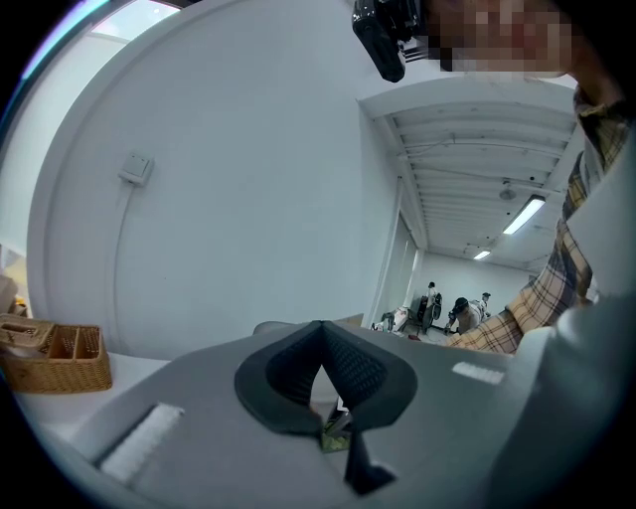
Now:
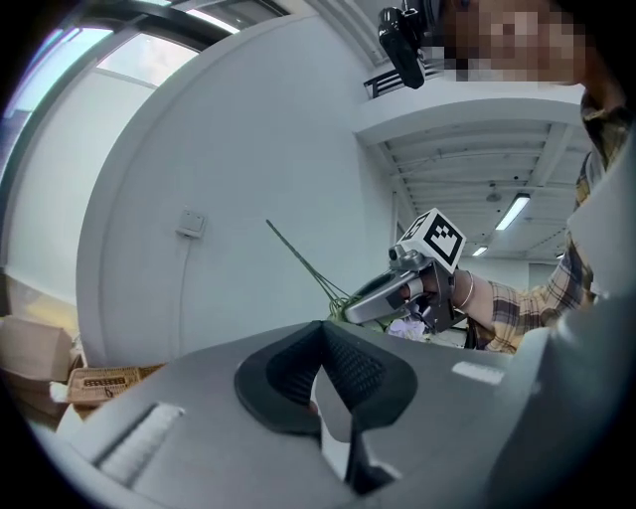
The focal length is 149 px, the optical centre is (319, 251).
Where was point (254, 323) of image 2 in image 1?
[202, 299]
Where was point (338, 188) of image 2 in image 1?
[331, 153]
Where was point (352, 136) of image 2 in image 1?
[355, 104]
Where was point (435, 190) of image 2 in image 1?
[444, 181]
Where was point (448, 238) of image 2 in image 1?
moved
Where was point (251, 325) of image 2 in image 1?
[198, 301]
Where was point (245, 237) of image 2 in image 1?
[197, 188]
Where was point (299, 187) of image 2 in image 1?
[278, 140]
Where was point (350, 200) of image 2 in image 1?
[345, 170]
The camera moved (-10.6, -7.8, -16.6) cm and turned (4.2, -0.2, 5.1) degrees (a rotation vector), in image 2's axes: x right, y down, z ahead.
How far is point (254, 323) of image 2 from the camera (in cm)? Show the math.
In image 1: (202, 299)
Lens distortion: too large to triangulate
Depth ≈ 57.5 cm
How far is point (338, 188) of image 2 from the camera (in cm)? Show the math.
In image 1: (331, 153)
Lens distortion: too large to triangulate
Depth ≈ 96.8 cm
